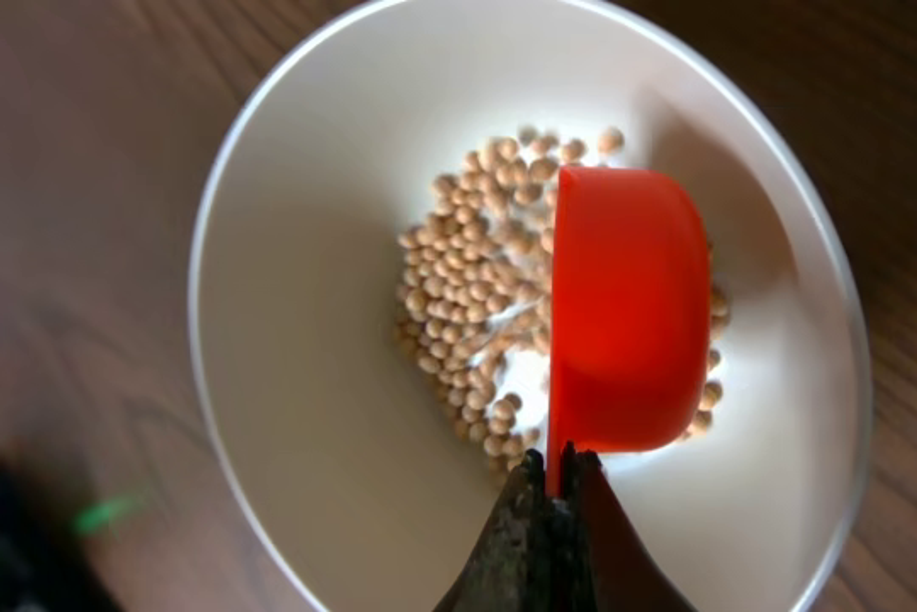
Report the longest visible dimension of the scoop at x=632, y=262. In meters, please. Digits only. 0.054
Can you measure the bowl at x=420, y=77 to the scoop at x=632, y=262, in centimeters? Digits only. 7.7
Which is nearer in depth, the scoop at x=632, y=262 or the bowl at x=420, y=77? scoop
